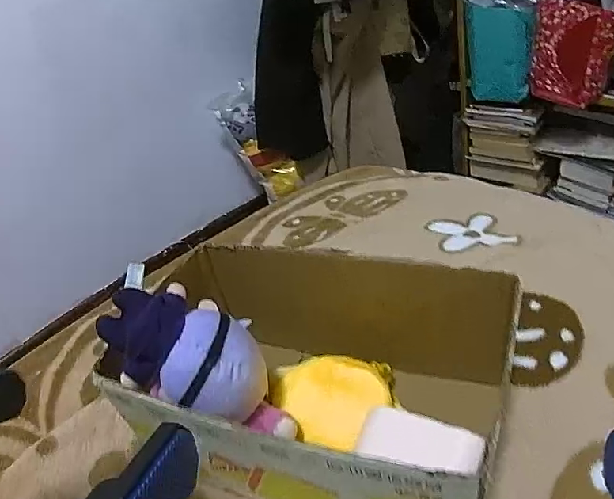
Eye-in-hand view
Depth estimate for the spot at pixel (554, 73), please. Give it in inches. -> 36.8in
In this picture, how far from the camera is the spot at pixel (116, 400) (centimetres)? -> 28.7cm
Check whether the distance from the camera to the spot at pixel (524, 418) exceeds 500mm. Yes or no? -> no
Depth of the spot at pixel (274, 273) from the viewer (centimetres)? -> 36.6cm
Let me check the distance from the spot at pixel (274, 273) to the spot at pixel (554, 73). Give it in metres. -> 0.900m
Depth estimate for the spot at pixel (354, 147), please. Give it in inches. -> 52.3in
